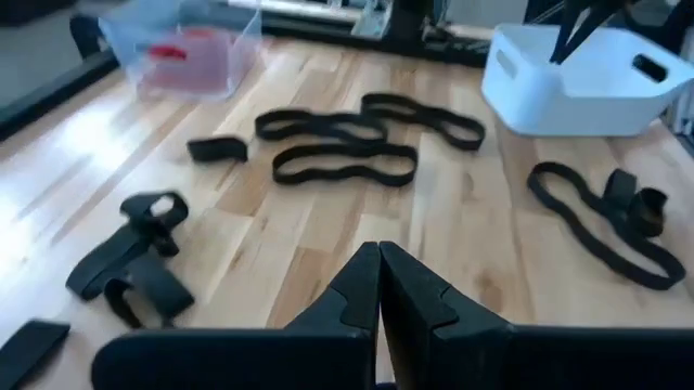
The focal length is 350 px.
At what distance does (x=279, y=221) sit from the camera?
0.298m

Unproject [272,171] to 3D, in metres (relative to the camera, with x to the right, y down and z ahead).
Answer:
(-0.071, -0.024, 0.326)

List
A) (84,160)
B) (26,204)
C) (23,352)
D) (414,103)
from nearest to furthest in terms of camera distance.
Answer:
(23,352), (26,204), (84,160), (414,103)

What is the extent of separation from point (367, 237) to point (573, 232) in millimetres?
184

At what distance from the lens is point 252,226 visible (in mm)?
292

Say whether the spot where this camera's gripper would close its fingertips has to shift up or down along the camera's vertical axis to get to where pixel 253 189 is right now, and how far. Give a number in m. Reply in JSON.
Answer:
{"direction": "up", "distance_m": 0.027}

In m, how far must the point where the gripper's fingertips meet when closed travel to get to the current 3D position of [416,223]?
0.203

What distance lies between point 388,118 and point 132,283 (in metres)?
0.309

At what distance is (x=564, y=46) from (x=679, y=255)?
21.1 centimetres

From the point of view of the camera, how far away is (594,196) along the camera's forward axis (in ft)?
1.090

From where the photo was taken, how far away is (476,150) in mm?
389

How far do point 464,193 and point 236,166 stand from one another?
0.730ft

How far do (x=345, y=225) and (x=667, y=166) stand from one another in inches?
14.91

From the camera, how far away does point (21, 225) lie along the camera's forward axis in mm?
276

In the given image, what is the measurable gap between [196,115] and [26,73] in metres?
2.491

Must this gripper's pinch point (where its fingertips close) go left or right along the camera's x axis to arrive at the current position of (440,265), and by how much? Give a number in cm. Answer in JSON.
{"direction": "right", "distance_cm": 6.2}

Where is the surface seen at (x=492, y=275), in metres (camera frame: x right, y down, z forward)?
(0.112, 0.061, 0.273)

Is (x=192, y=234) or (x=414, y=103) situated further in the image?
(x=414, y=103)

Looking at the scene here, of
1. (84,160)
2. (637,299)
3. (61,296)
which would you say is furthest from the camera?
(84,160)

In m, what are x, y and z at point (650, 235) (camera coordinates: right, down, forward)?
(0.267, 0.034, 0.308)

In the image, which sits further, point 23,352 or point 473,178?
point 473,178

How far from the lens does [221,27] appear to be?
0.550 meters

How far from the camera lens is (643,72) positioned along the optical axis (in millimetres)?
451

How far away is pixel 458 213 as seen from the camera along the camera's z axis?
0.319 meters

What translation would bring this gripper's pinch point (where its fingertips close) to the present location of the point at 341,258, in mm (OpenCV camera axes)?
(-17, 28, 166)

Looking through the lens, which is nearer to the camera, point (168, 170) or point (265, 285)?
point (265, 285)

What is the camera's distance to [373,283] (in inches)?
2.97
